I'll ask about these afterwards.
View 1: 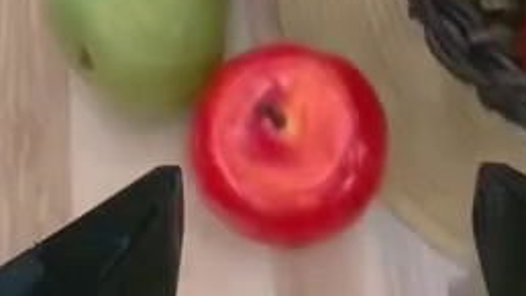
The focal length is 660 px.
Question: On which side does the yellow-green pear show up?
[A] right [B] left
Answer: [B] left

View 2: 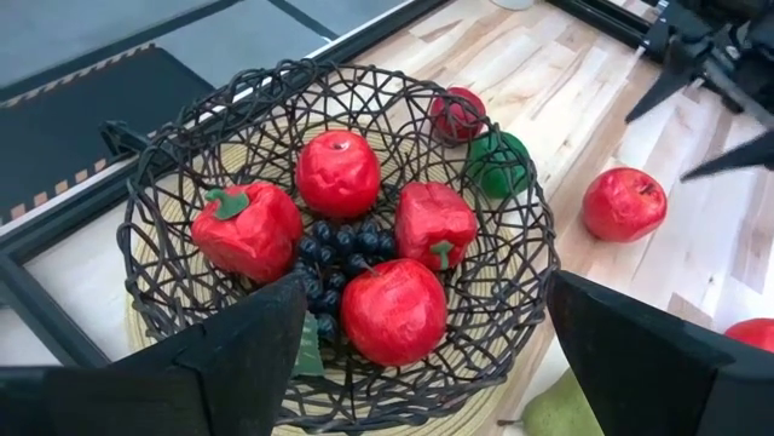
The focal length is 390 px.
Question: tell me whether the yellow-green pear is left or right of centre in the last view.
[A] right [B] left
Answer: [A] right

